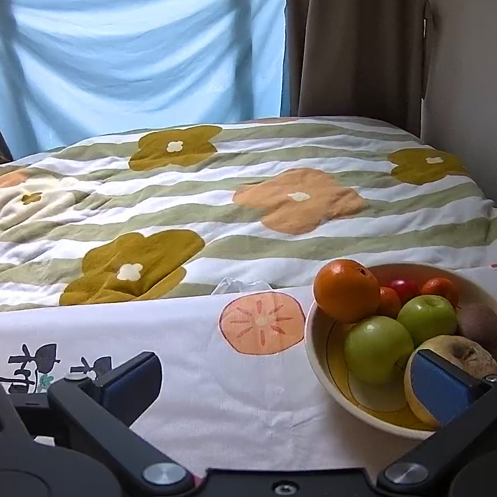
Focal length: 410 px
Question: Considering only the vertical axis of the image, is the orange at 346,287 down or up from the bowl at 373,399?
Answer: Up

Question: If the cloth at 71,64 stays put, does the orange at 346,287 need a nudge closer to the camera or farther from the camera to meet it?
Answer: Farther

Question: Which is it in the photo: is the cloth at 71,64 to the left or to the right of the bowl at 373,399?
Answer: Left

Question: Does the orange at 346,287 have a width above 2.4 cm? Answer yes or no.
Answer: Yes

